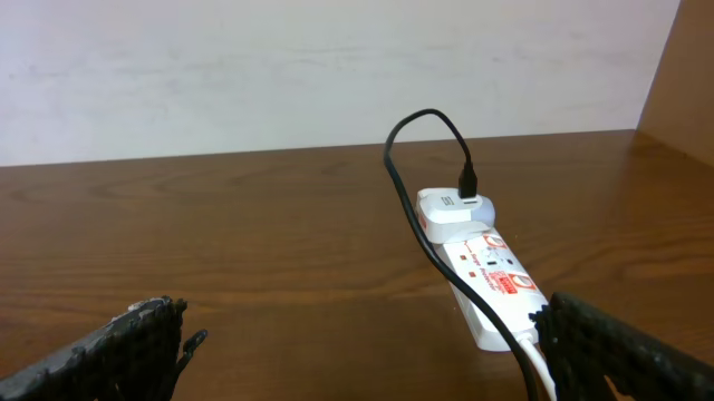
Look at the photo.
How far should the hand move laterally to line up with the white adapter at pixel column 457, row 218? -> 0.095 meters right
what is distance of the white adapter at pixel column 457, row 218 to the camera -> 0.337 meters
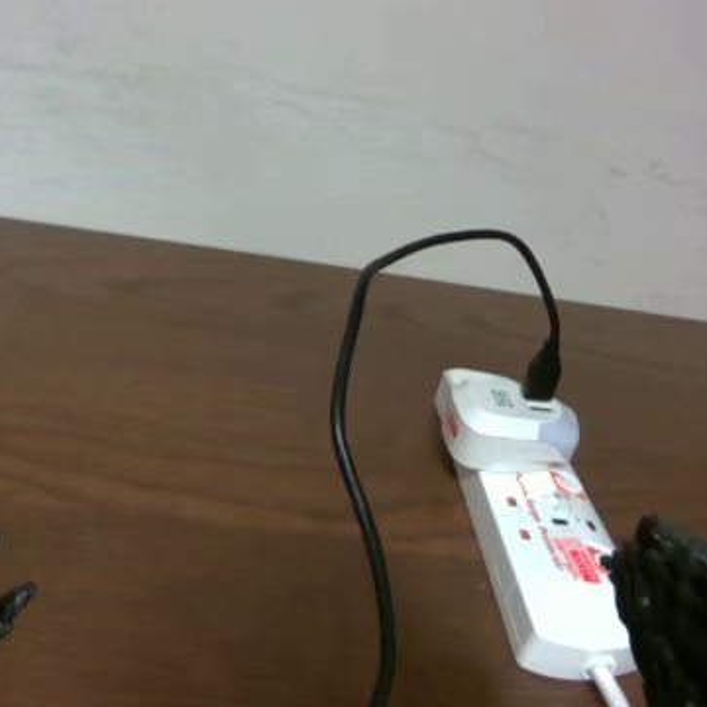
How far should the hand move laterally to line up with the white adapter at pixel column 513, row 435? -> 0.116 meters right
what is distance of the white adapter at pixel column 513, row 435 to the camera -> 0.335 meters
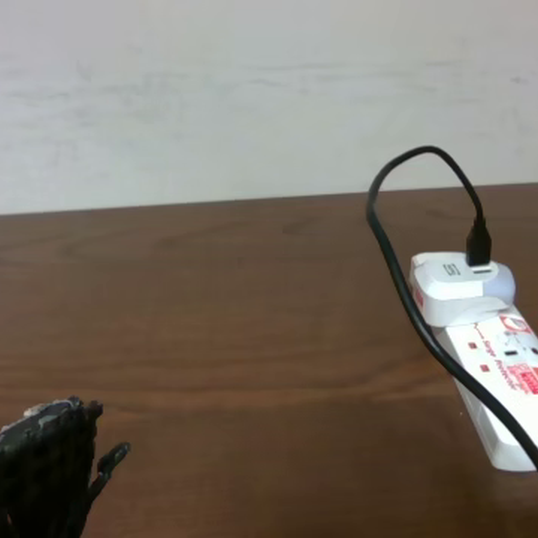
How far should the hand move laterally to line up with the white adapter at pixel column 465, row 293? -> 0.095 meters right
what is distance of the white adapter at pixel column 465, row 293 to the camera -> 0.337 meters
